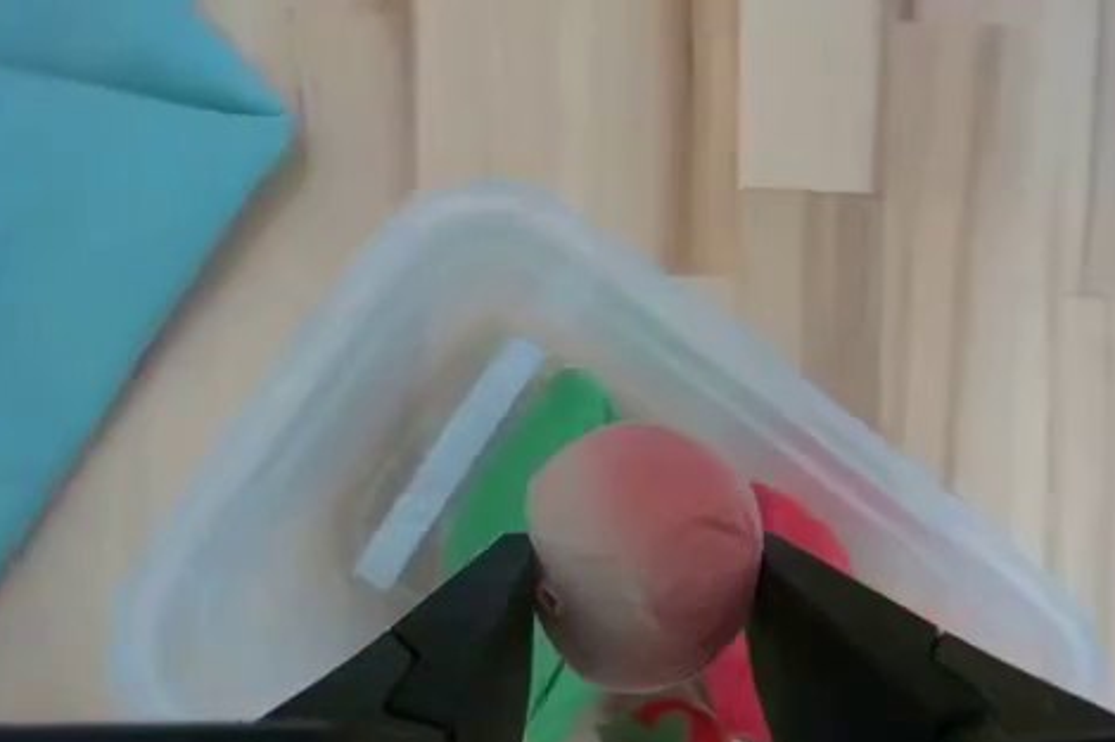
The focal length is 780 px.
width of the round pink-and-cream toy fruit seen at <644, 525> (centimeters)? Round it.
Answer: Roughly 3 centimeters.
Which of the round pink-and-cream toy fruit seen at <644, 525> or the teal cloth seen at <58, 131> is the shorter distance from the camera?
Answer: It looks like the round pink-and-cream toy fruit is nearer.
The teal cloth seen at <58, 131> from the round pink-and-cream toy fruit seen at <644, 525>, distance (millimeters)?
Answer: My estimate is 199 millimeters.
